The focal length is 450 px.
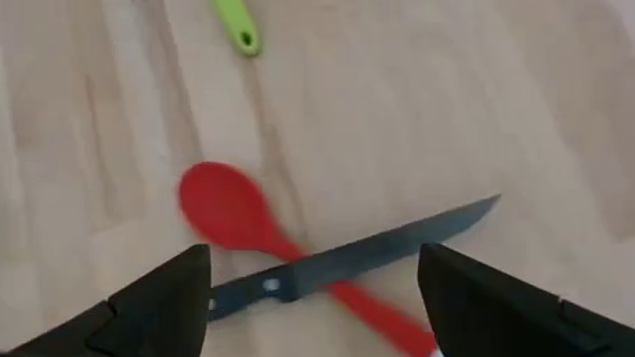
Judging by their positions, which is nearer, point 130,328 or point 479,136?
point 130,328

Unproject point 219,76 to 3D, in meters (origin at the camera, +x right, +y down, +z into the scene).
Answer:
(-0.064, -0.065, 0.283)

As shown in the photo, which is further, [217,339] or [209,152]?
[209,152]

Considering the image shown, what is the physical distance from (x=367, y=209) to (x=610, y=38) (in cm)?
15.2

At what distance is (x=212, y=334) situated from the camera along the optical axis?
0.830 ft

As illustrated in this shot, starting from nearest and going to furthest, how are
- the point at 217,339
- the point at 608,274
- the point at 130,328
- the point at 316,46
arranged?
the point at 130,328 < the point at 608,274 < the point at 217,339 < the point at 316,46

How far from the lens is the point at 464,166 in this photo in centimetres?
24.6

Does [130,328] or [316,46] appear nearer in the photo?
[130,328]

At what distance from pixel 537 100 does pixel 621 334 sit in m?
0.202

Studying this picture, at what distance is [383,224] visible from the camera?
9.74 inches

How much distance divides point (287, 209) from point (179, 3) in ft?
0.536

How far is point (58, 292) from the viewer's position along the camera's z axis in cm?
27.6

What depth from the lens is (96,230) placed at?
10.99 inches

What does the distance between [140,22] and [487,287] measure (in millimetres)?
298

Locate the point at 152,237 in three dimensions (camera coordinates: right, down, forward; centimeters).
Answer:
(-10.4, 3.7, 27.1)

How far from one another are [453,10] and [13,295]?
33.5 cm

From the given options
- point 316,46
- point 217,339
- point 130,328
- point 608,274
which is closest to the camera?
point 130,328

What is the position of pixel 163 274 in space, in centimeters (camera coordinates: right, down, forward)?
(-2.9, 1.8, 8.2)

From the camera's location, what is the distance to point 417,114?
255 millimetres

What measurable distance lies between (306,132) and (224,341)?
13.0 centimetres

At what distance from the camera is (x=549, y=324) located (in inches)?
2.69

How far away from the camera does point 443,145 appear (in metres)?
0.249

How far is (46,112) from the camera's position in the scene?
304 millimetres
